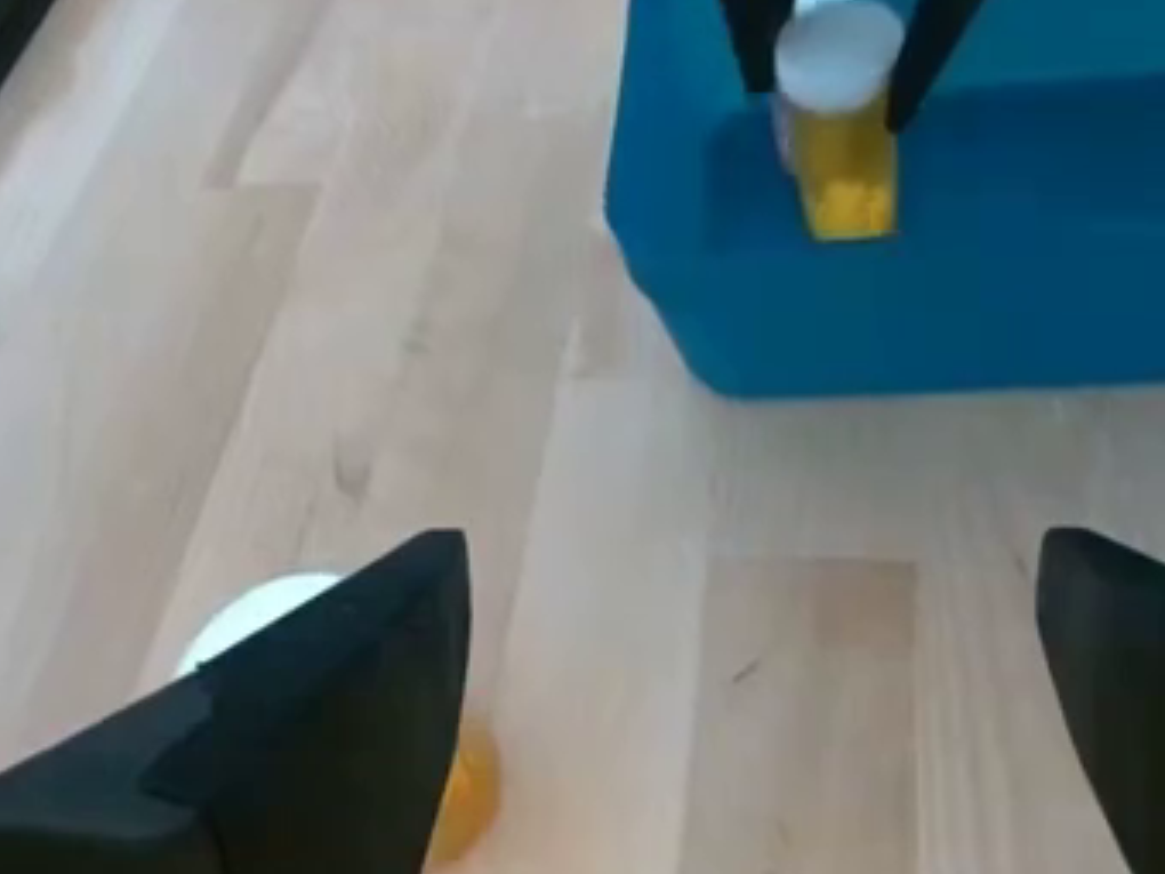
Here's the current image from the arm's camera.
The white cap at (837, 42) — depth (inches)? Use a full sentence. The camera sees the white cap at (837, 42) at a depth of 8.8 inches.
Planning a pinch grasp on the white cap at (837, 42): how wide is it (inches)? Use a full sentence. The breadth of the white cap at (837, 42) is about 0.9 inches.
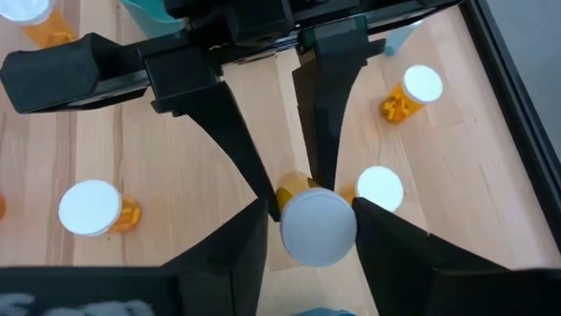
The white cap at (318, 219) — depth (inches)? Use a full sentence. The camera sees the white cap at (318, 219) at a depth of 3.8 inches.
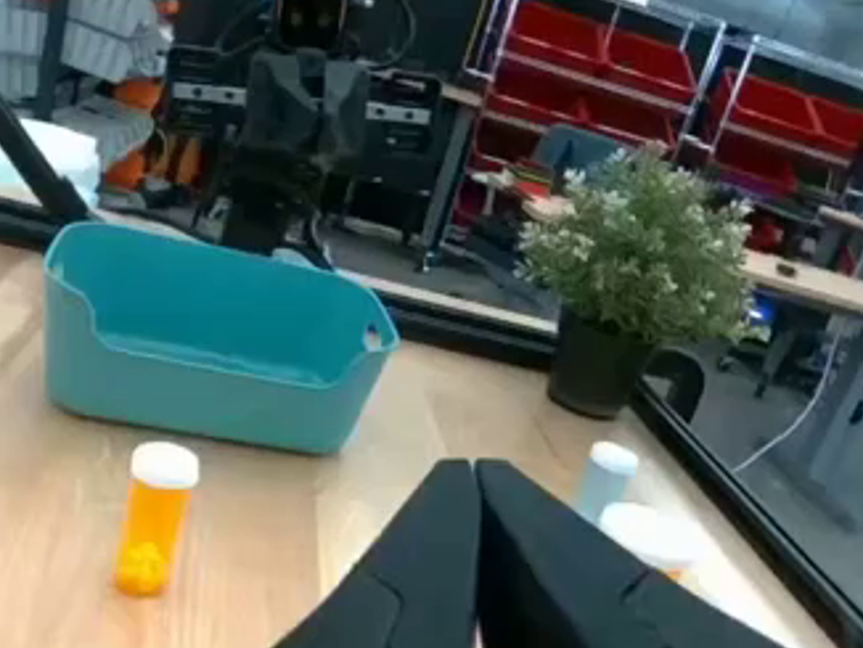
The blue bin at (218, 342) — depth (inches)? Use a full sentence. The camera sees the blue bin at (218, 342) at a depth of 23.4 inches.
